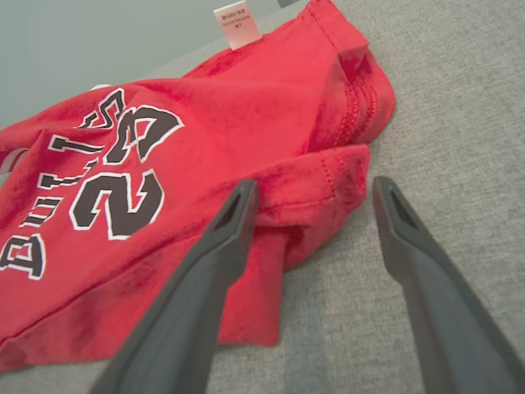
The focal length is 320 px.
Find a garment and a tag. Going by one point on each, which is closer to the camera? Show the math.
Garment: pixel (128, 161), depth ≈ 20.9 cm
Tag: pixel (234, 16), depth ≈ 23.2 cm
Comparison: 20.9 < 23.2
Answer: garment
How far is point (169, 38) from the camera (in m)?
0.642
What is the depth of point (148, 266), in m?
0.131
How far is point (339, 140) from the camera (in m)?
0.128
